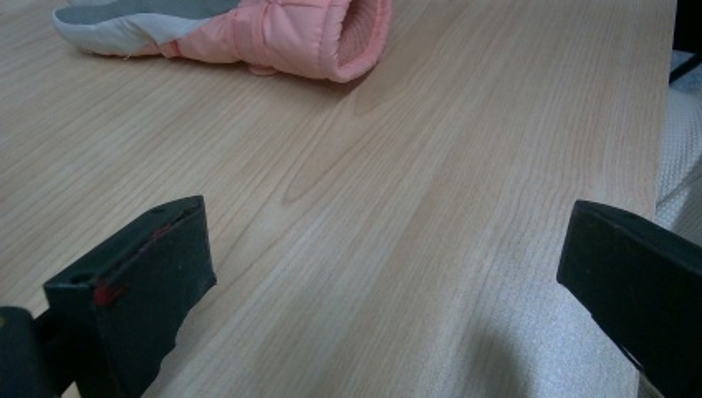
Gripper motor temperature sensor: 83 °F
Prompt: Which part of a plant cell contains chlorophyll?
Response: The chloroplast

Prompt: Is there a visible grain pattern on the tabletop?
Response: Yes, the tabletop has a visible wood grain pattern.

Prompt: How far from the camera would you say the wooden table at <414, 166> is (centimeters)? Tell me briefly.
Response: It's 15.3 centimeters away.

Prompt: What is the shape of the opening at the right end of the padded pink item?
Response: Round or oval

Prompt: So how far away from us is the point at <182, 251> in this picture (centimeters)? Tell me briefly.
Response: Maybe 7.8 centimeters.

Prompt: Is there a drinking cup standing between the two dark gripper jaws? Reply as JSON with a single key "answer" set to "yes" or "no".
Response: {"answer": "no"}

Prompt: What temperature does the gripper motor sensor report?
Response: 83 °F

